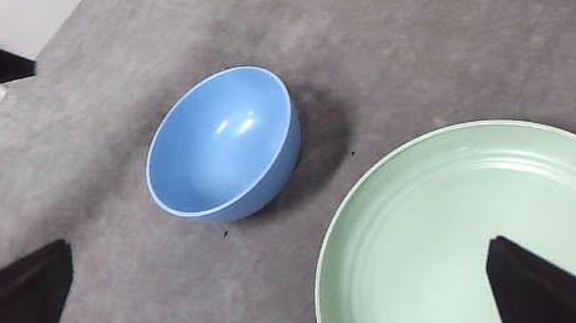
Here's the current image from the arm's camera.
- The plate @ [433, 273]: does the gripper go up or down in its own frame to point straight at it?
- It's down.
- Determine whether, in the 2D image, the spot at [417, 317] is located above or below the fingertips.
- The spot at [417, 317] appears below the fingertips in the 2D image.
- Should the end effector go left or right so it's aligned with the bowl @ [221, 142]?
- For the bowl @ [221, 142], it's left.
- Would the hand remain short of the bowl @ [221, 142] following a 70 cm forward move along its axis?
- No.
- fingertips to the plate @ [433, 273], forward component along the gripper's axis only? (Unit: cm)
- 18.9 cm forward.
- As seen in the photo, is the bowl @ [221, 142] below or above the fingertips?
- The bowl @ [221, 142] appears above the fingertips in the photo.
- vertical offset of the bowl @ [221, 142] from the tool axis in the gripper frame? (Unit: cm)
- You'd move 12.9 cm down.
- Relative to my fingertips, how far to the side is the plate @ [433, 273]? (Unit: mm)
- 95 mm right, roughly.
